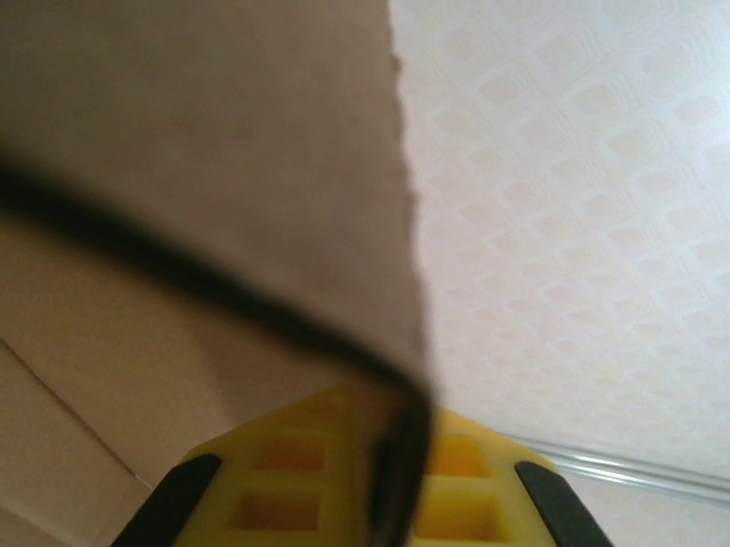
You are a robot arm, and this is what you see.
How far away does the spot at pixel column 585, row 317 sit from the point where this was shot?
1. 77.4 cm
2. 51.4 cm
2. 51.4 cm
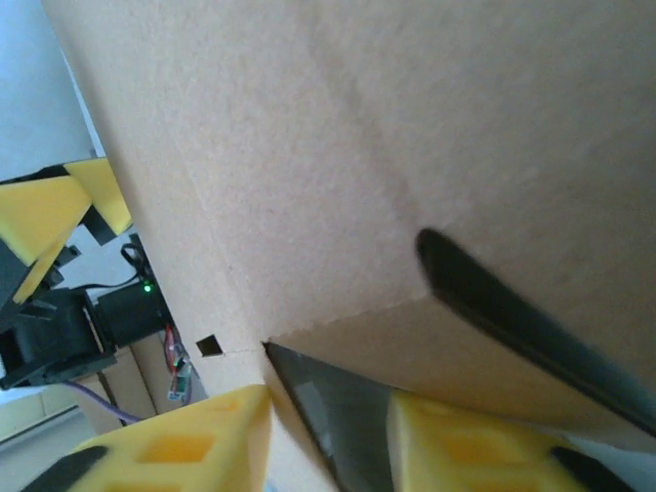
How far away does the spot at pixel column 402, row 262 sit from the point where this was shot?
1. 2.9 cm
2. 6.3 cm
2. 6.3 cm
